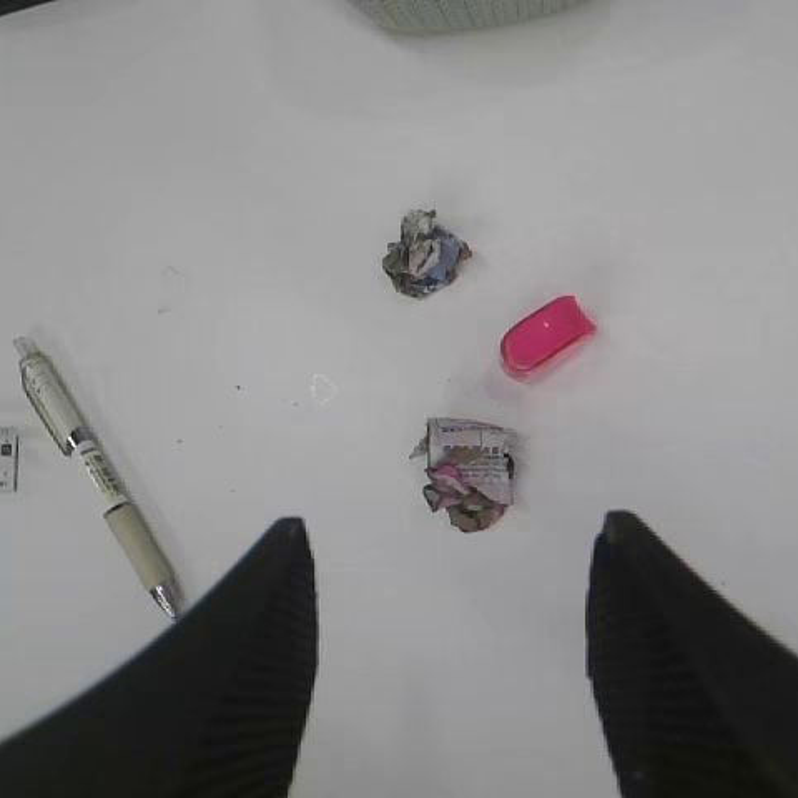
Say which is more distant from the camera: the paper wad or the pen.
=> The pen.
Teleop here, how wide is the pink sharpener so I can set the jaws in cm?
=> Approximately 2.0cm.
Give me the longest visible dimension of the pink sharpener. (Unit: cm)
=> Approximately 3.9cm.
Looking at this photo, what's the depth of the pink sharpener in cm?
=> Approximately 31.1cm.
